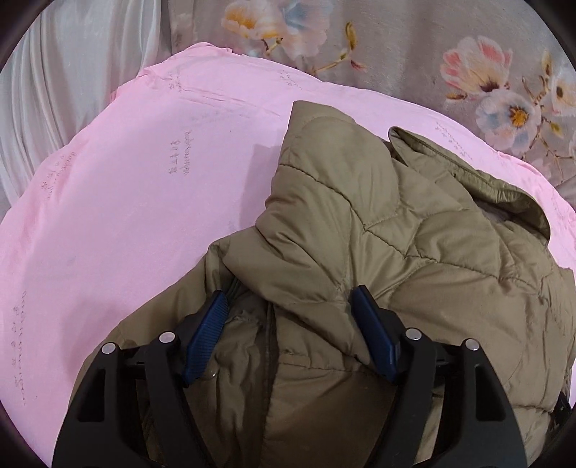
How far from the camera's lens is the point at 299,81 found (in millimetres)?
367

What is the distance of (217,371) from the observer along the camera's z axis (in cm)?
9.2

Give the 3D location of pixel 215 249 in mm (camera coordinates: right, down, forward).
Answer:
(-41, 9, 120)

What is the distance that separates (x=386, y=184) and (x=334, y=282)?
8.7 centimetres

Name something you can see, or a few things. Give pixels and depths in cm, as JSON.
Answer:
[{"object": "pink sheet", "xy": [126, 198], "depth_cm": 17.4}]

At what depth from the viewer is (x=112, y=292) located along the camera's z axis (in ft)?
0.379

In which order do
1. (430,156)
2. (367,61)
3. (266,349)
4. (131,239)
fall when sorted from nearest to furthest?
(266,349)
(131,239)
(430,156)
(367,61)

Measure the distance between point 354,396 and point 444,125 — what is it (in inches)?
19.52

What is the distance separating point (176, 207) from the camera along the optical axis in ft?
0.565

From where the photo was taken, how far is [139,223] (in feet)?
0.515

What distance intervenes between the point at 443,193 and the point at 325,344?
16.2 centimetres

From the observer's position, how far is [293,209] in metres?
0.116

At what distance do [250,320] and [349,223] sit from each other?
0.258 ft

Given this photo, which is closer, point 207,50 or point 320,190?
point 320,190

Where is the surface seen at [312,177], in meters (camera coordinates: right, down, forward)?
(0.015, -0.033, 0.128)

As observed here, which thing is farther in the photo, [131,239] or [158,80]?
[158,80]

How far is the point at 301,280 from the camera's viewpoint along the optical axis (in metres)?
0.103

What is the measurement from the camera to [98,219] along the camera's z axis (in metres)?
0.154
